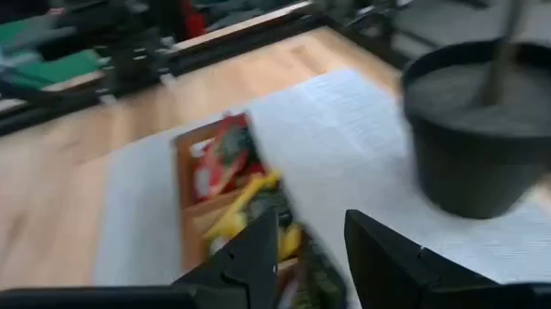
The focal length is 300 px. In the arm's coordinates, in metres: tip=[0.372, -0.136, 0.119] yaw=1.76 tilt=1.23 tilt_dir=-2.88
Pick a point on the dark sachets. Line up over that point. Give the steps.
Dark sachets: pixel (309, 286)
Spot straight below the gripper: (331, 283)
Offset right in the picture ≈ -0.012 m
Offset up in the picture ≈ 0.003 m
Picture right, in the arm's axes = (cos(yaw), sin(yaw)) = (cos(1.76), sin(1.76)) = (-0.188, 0.982)
Picture up, in the arm's axes = (-sin(yaw), cos(yaw)) = (-0.982, -0.188)
Move = offset right × picture right + offset up × picture up = -0.012 × (-0.188, 0.982) + 0.003 × (-0.982, -0.188) = (-0.001, -0.012) m
Target = tip + move = (0.372, -0.136) + (-0.001, -0.012) = (0.371, -0.148) m
Distance to move = √((-0.001)² + (-0.012)²) = 0.012 m
Lined up to begin with (within 0.02 m)? 0.012 < 0.02, so yes
